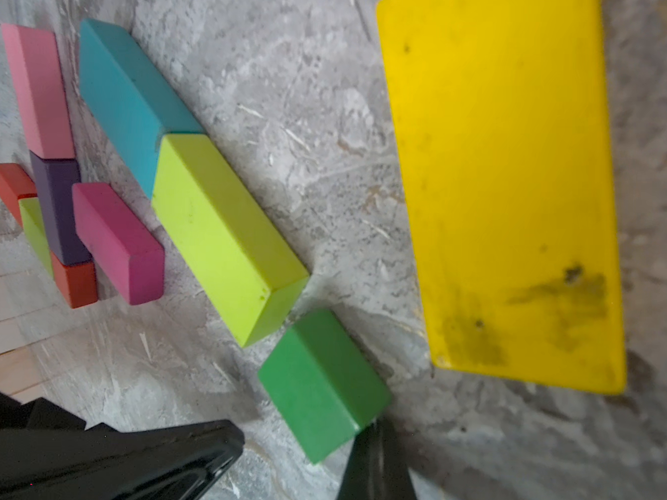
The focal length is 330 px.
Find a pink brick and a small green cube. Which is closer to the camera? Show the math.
Pink brick: pixel (126, 249), depth ~ 14.6 cm
Small green cube: pixel (325, 388), depth ~ 8.6 cm
Depths: 8.6 < 14.6
Closer to the camera: small green cube
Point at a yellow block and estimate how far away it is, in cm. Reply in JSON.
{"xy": [491, 29], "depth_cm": 4.6}
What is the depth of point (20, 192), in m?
0.249
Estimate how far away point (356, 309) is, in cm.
9.4
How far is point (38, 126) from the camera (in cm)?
17.9
